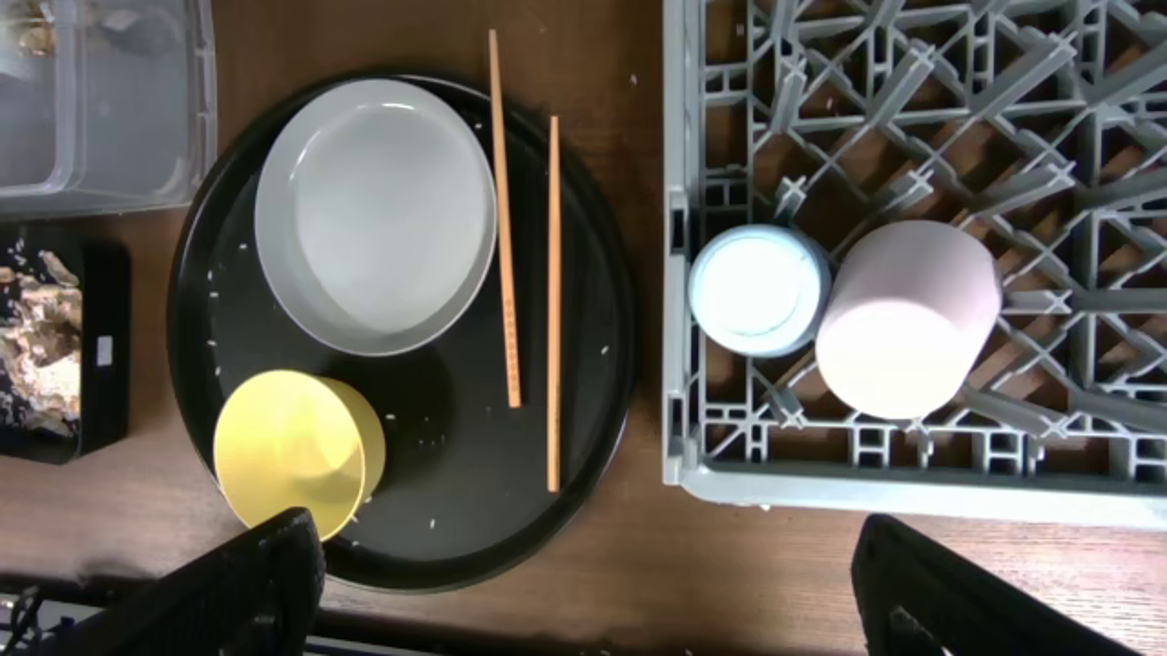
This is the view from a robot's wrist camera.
Would the blue cup near (757, 288) make it through a 0.1 m-wide passage? Answer yes or no.
yes

How far does the camera sit from the blue cup near (757, 288)? Roughly is fine. Tell me briefly.
In camera coordinates, the blue cup near (757, 288) has a depth of 0.26 m.

